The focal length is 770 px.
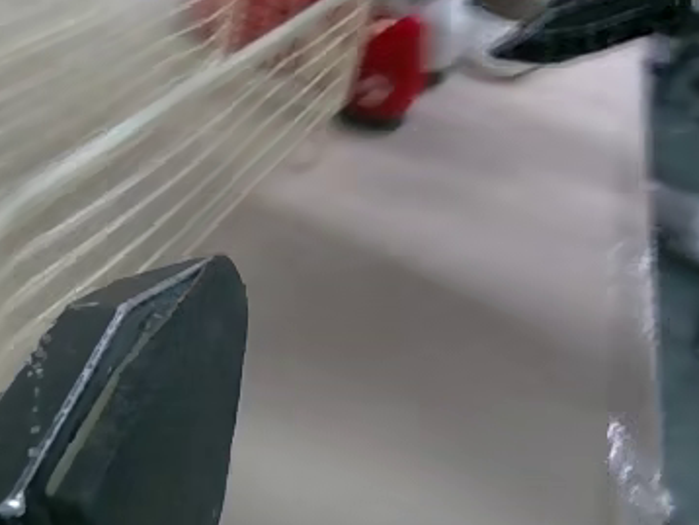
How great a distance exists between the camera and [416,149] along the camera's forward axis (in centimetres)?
44.1

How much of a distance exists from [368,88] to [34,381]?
37.3 cm

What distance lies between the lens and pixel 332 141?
16.61 inches

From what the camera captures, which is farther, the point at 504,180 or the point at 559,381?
the point at 504,180

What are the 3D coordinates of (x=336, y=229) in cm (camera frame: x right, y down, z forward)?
(-0.5, -1.5, 36.0)

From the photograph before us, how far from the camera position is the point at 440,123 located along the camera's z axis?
0.474 metres

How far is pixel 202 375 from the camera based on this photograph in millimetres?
84

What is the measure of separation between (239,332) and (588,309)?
292 mm

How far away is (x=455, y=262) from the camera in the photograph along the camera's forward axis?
0.364 m

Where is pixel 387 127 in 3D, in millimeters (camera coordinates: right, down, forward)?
(22, -78, 450)

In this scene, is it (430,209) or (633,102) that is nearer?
(430,209)

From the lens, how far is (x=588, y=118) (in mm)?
545

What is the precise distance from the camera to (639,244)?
0.422 metres

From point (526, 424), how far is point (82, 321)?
241 millimetres

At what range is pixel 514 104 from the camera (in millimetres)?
527

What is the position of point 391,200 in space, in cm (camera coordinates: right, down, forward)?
(2.1, -3.1, 39.2)

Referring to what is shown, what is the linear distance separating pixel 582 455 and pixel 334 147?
210 millimetres

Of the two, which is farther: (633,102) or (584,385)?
(633,102)

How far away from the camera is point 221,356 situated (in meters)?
0.090

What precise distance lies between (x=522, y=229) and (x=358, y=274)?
0.358ft

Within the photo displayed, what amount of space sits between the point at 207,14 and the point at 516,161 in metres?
0.198
